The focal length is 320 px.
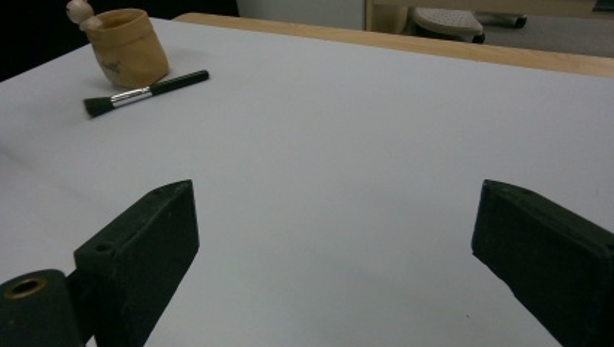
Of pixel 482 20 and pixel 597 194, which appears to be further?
pixel 482 20

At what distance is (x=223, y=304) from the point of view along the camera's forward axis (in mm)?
189

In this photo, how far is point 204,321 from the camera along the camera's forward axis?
7.19 inches

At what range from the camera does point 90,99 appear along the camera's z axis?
14.33 inches

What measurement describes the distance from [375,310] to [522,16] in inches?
85.47

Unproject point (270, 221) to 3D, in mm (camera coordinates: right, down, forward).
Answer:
(-26, 36, 229)

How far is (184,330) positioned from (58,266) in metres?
0.115

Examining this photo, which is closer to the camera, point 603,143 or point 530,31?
point 603,143

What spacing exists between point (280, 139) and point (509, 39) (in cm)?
190.2

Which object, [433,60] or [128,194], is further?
[433,60]

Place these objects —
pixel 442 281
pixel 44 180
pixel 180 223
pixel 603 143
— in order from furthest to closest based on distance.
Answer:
1. pixel 44 180
2. pixel 603 143
3. pixel 442 281
4. pixel 180 223

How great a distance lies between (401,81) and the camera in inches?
13.71

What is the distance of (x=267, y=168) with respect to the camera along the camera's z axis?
10.65 inches

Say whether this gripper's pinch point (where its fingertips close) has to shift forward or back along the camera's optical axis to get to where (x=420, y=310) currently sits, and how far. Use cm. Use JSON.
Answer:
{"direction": "forward", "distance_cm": 6.2}

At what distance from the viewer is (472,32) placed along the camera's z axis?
1.619 m

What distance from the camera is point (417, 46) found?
44.6cm

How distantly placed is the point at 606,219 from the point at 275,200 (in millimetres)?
221

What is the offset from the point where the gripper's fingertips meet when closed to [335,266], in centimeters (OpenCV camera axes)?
(0.9, 5.3, 8.6)

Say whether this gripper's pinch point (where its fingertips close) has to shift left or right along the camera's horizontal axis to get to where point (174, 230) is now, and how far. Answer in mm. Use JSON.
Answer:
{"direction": "left", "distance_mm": 42}

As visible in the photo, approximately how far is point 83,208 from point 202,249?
122 mm

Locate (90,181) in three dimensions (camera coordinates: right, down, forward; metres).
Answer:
(-0.195, 0.008, 0.283)

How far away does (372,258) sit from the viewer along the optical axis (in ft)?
0.656

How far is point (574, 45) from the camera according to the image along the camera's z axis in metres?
1.558

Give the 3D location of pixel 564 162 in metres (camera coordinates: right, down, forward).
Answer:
(0.198, -0.008, 0.239)

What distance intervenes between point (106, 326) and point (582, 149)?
0.321 m

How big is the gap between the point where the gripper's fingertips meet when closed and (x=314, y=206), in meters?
0.125

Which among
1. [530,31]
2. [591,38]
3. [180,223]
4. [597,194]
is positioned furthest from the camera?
[530,31]
